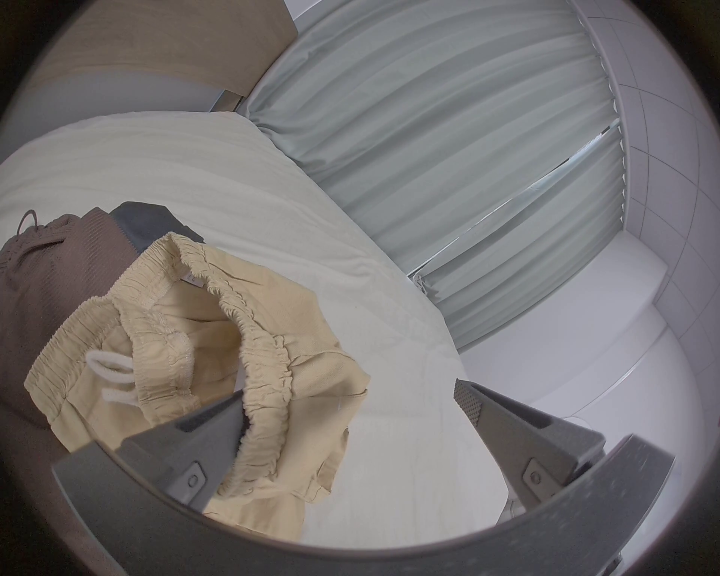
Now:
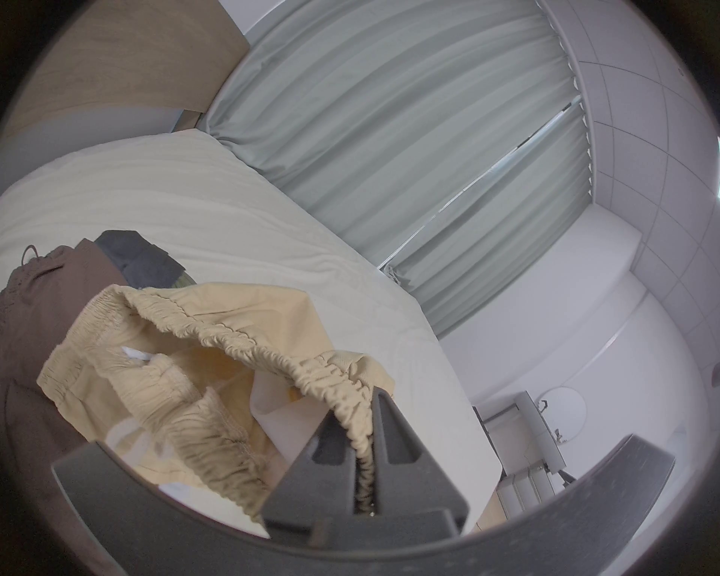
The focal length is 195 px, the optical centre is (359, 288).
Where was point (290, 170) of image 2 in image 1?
[329, 166]
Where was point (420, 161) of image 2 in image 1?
[464, 170]
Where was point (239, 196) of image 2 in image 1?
[279, 185]
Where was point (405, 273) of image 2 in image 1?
[434, 284]
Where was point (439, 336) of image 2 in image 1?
[459, 353]
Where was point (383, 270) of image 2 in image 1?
[411, 278]
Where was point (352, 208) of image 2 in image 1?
[389, 212]
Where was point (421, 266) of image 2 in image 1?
[451, 278]
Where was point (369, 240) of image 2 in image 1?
[402, 246]
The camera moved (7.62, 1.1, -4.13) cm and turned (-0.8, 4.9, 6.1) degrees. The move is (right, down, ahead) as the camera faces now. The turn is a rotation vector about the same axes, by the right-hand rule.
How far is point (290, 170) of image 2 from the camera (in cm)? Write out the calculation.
Same point in image 1: (329, 166)
Lens distortion: too large to triangulate
Depth by eye ≈ 89.7 cm
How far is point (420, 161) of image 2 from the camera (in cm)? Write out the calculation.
Same point in image 1: (464, 170)
Lens distortion: too large to triangulate
Depth by eye ≈ 98.1 cm
